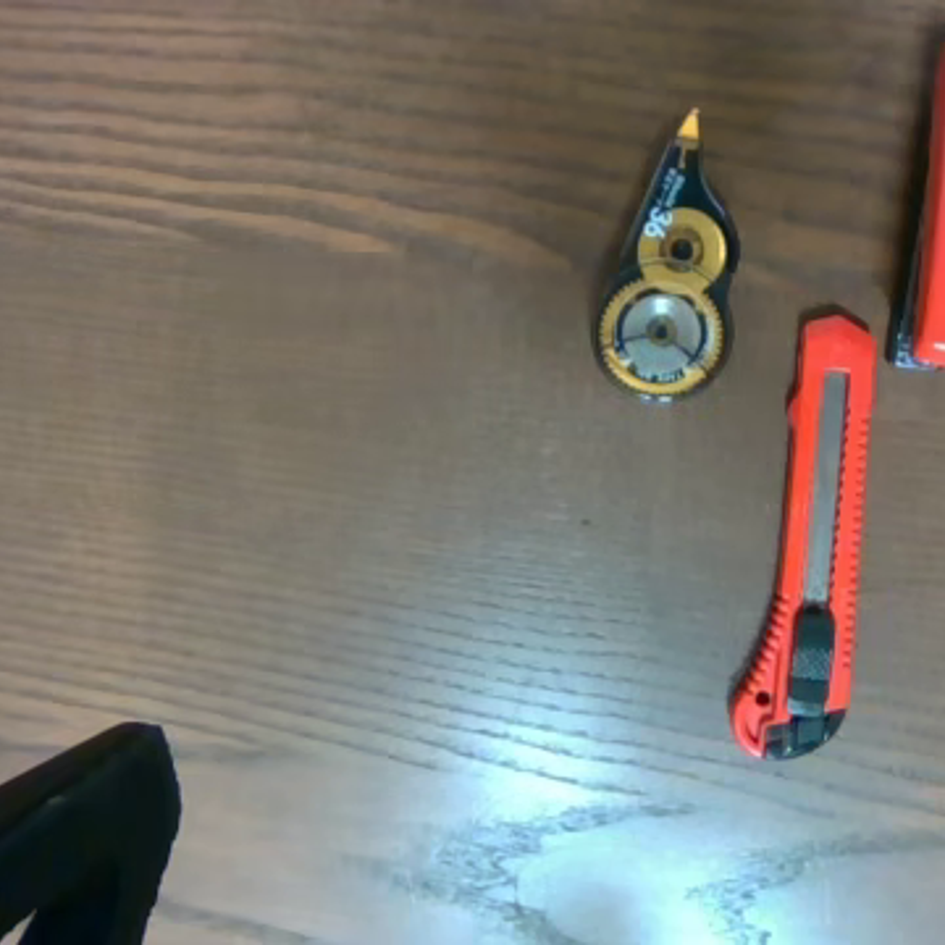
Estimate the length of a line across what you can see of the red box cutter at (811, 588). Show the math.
Actual span ≈ 14.6 cm
Edges: (779, 757), (861, 326)
Span in pixels = √((861 - 779)² + (757 - 326)²) = 439 px
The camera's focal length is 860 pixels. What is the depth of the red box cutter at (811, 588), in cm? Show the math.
Distance from the camera = focal length × actual span / span in pixels = 860 × 14.6 / 439 = 28.6 cm
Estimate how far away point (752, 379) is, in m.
0.293
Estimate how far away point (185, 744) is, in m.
0.311
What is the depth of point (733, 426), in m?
0.294
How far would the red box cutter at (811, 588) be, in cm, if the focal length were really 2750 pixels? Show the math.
Distance from the camera = focal length × actual span / span in pixels = 2750 × 14.6 / 439 = 91.5 cm
